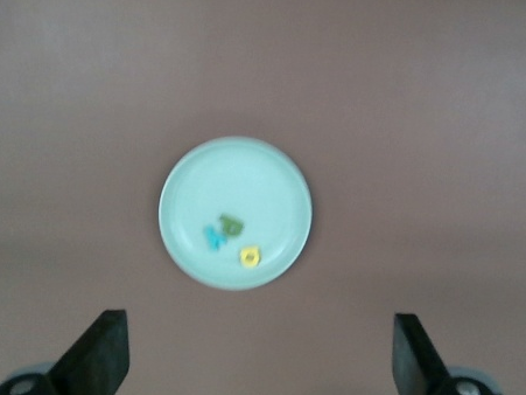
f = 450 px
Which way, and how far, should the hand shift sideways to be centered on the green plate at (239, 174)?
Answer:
left: 5.8 centimetres
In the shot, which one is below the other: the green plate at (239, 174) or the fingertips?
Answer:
the fingertips
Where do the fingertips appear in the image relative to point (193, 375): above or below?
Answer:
above
